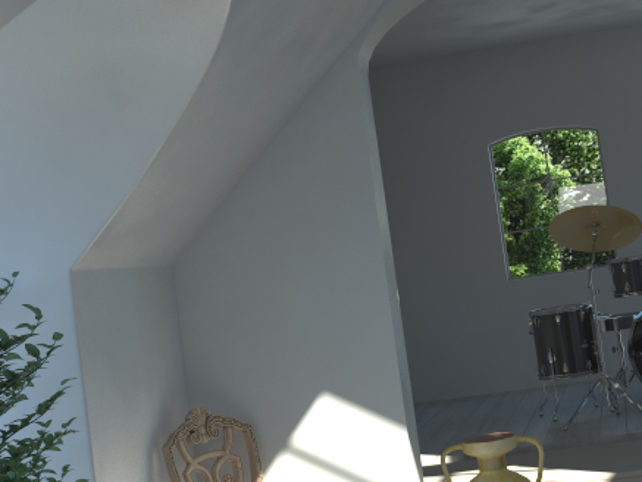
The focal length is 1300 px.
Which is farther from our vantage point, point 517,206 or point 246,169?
point 517,206

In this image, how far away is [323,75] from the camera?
615 centimetres

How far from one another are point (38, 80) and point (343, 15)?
145 centimetres

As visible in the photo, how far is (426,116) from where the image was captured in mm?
11270

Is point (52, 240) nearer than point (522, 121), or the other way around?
point (52, 240)

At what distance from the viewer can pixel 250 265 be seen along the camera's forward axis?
6260mm

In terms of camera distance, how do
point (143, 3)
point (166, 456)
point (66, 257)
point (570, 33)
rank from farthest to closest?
1. point (570, 33)
2. point (166, 456)
3. point (66, 257)
4. point (143, 3)

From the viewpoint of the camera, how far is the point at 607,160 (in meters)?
10.9

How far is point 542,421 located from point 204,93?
460 centimetres

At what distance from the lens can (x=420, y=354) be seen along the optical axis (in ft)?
37.0

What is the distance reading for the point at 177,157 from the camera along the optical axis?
528cm

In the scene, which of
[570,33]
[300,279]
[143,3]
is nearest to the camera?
[143,3]

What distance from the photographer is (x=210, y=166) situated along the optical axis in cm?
573

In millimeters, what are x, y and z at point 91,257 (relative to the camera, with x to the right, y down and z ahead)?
(-904, 63, 5306)

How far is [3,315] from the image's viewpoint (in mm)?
5265

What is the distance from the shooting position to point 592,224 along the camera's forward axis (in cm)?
851

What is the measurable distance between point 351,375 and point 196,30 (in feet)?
6.87

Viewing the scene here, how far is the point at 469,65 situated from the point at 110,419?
6.56 m

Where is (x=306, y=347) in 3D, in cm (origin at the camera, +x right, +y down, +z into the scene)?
(-6, 50, 620)

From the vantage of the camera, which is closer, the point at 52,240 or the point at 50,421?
the point at 50,421

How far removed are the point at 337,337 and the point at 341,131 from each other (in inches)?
38.0

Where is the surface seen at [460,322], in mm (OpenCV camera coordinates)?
(1200, 700, 11203)

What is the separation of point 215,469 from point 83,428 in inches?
38.7
